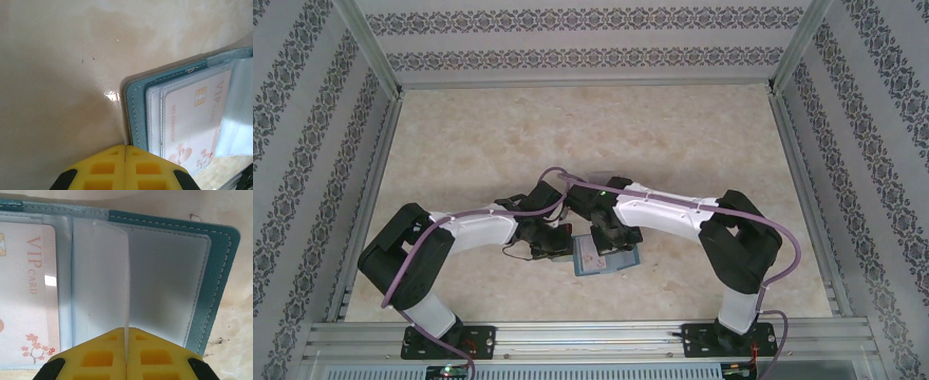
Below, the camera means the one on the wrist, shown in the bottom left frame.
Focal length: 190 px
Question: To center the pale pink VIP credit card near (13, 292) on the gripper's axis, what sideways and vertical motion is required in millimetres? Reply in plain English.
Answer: About 60 mm left and 15 mm up.

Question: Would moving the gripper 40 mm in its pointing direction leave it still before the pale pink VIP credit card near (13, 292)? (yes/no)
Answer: no

